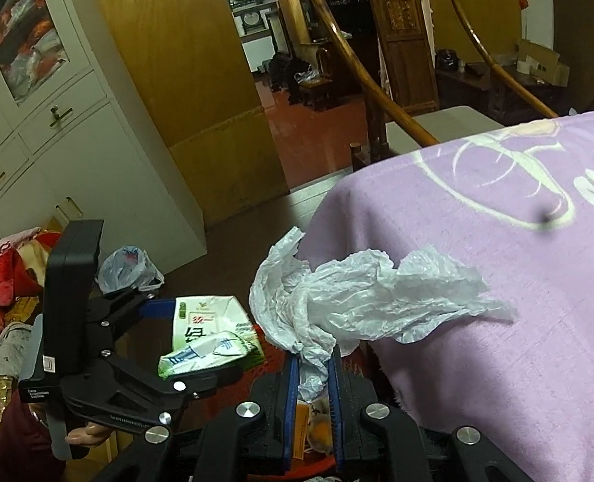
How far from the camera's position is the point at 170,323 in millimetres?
1108

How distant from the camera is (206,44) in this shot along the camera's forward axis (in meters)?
1.079

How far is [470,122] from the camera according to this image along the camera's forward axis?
763 millimetres

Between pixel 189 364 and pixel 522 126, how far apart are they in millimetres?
391

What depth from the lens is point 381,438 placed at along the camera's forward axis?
6.3 cm

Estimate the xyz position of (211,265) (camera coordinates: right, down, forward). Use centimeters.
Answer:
(-39.1, 10.4, 131.9)

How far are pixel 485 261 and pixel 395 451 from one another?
0.131m

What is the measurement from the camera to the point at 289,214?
1.465 metres

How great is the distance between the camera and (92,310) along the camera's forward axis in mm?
198

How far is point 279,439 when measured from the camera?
64 millimetres

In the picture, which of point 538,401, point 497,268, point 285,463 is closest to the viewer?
point 285,463

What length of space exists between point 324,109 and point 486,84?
1.723 meters

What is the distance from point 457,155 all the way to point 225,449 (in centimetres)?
25.0

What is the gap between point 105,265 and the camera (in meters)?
1.087

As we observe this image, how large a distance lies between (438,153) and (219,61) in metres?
1.301

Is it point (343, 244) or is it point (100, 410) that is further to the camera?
point (343, 244)

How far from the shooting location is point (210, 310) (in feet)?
0.796

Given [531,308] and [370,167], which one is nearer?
[531,308]

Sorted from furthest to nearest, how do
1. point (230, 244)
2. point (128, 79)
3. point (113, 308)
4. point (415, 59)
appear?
point (230, 244) → point (128, 79) → point (415, 59) → point (113, 308)

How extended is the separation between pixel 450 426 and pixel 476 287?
81 millimetres

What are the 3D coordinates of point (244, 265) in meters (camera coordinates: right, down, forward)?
(-0.229, 0.103, 1.268)

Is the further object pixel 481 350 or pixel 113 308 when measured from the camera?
pixel 113 308

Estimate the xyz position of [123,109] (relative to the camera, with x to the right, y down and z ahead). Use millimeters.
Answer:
(-606, -480, 837)
